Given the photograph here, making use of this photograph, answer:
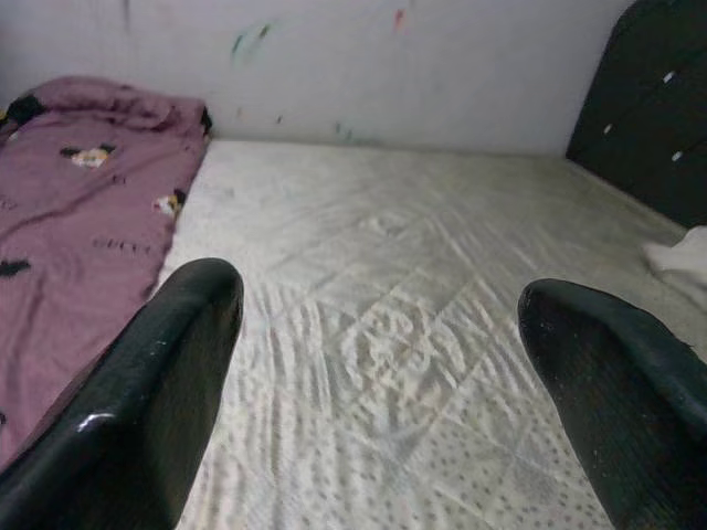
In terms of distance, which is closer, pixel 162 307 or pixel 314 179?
pixel 162 307

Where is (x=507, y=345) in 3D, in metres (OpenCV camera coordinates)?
(0.239, 0.128, 0.700)

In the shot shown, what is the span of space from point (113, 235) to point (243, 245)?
0.225 m

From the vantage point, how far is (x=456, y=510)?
18.27 inches

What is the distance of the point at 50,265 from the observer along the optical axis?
706 mm

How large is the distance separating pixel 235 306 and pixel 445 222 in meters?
0.982

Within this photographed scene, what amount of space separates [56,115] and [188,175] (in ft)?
1.398

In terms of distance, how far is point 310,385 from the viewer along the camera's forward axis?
58.4 centimetres

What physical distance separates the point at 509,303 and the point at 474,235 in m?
0.249

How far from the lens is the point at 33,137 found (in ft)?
3.547

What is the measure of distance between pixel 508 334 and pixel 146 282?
1.918ft

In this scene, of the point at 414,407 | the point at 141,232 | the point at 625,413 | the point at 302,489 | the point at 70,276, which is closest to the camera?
the point at 625,413

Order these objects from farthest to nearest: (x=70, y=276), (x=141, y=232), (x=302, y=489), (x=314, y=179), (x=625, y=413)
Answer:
1. (x=314, y=179)
2. (x=141, y=232)
3. (x=70, y=276)
4. (x=302, y=489)
5. (x=625, y=413)

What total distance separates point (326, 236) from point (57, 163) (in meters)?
0.626

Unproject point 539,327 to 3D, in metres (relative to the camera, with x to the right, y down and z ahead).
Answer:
(0.040, 0.014, 0.096)

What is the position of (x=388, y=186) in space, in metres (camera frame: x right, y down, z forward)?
(0.089, -0.206, 1.194)

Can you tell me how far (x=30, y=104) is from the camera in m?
1.143

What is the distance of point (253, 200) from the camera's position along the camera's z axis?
102.0 cm

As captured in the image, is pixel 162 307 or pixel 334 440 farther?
pixel 334 440

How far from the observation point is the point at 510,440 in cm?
54.8

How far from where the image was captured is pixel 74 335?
22.92 inches

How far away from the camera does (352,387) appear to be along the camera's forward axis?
1.938ft
